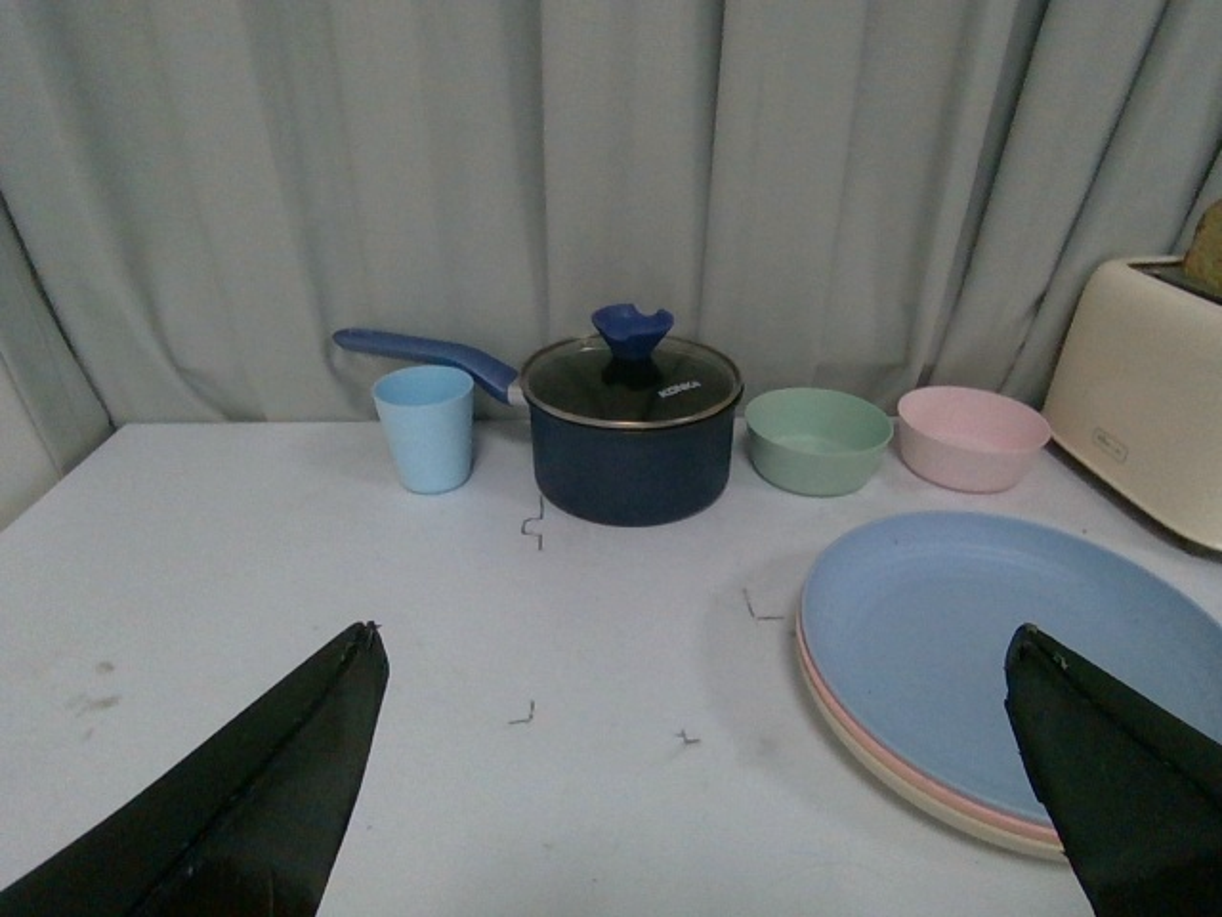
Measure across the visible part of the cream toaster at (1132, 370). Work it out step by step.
Physical size ≈ 19.4 cm
Edges: (1132, 260), (1132, 501)
Apparent size = 501 - 260 = 241 px
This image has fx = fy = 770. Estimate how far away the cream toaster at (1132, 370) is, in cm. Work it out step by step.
Distance = focal length · physical size / apparent size = 770 · 19.4 / 241 = 62.0 cm
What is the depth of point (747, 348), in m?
0.66
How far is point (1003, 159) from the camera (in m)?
0.59
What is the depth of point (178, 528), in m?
0.57
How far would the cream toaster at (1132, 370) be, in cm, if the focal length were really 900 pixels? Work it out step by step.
Distance = focal length · physical size / apparent size = 900 · 19.4 / 241 = 72.4 cm
